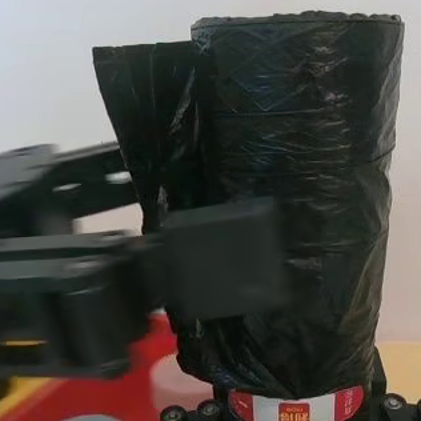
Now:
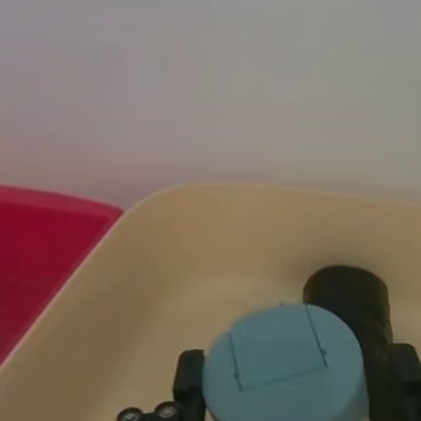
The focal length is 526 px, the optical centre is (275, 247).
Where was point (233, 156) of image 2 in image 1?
out of view
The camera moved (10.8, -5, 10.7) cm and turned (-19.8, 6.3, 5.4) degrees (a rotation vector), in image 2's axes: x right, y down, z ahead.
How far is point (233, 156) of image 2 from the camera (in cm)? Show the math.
In image 1: out of view, so can't triangulate
Depth ≈ 34.9 cm
